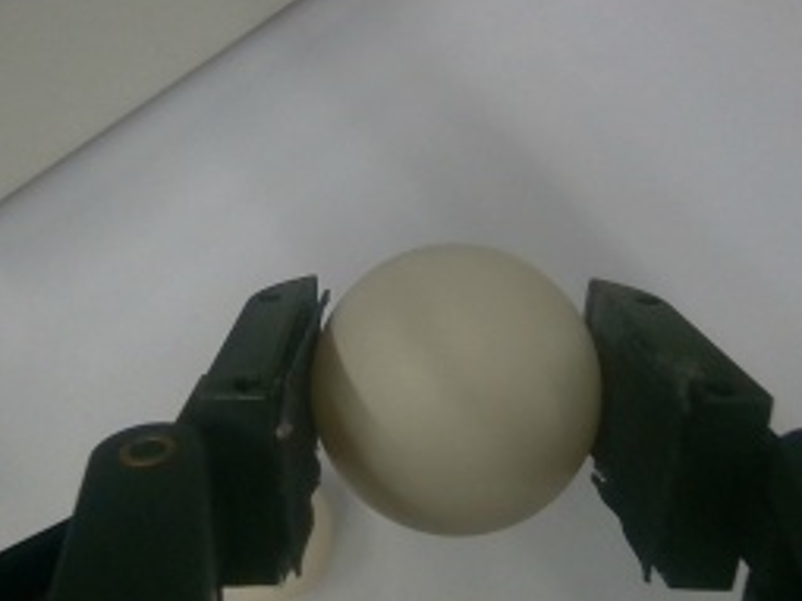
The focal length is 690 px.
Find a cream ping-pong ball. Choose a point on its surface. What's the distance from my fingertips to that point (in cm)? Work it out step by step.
Where the fingertips would meet: pixel (436, 338), depth ≈ 11.2 cm
Cream ping-pong ball: pixel (454, 388), depth ≈ 8.6 cm
Ahead = object depth - fingertip depth = 8.6 - 11.2 = -2.6 cm
Right of the fingertips ≈ 0.0 cm
Down from the fingertips ≈ 0.5 cm
Straight-line distance = sqrt(ahead^2 + right^2 + down^2) = sqrt((-2.6)^2 + 0.0^2 + 0.5^2) = 2.6 cm
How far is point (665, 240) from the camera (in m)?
0.25
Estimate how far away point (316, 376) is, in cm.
9.4
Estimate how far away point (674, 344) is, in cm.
8.3
